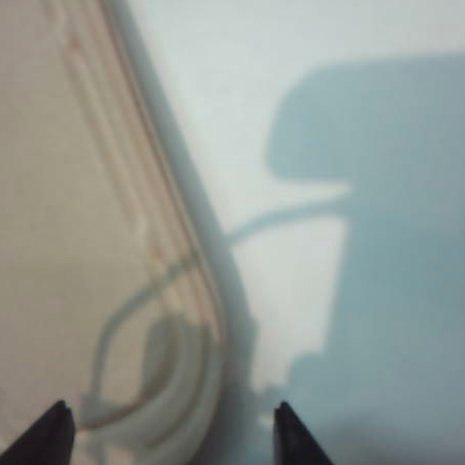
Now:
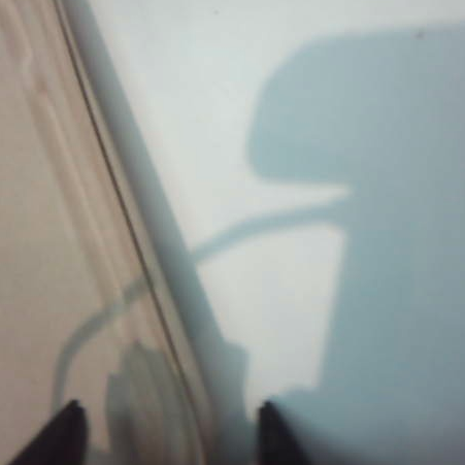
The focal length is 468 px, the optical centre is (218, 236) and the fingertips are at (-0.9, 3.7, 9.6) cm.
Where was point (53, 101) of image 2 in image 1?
[85, 57]
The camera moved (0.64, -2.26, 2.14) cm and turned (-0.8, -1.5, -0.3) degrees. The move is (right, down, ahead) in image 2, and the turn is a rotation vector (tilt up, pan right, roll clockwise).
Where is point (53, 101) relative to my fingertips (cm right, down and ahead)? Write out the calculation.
In image 1: (85, 57)
Lens distortion: small
With the camera's turn undone = (85, 57) rotated by (0.8, 1.5, 0.3) degrees = (98, 50)
Shift in y = 50 - 101 = -51 px
Pixels from centre = 50 - 236 = -186 px
Depth = (focal length * move down - pixels from centre * move ahead) / shift = (468 * (-2.26) - (-186) * 2.14) / (-51) = (-1057.68 - (-398.04)) / (-51) = -659.64 / (-51) = 12.9 cm
Right of the camera = (x - centre x) * depth / focal length = (53 - 218) * 12.9 / 468 = -4.5 cm
Down from the camera = (y - centre y) * depth / focal length = (101 - 236) * 12.9 / 468 = -3.7 cm
Offset = (right, down, depth) - fingertips = (-4.5, -3.7, 12.9) - (-0.9, 3.7, 9.6) = (-3.6, -7.4, 3.3) cm
Between the fingers? no
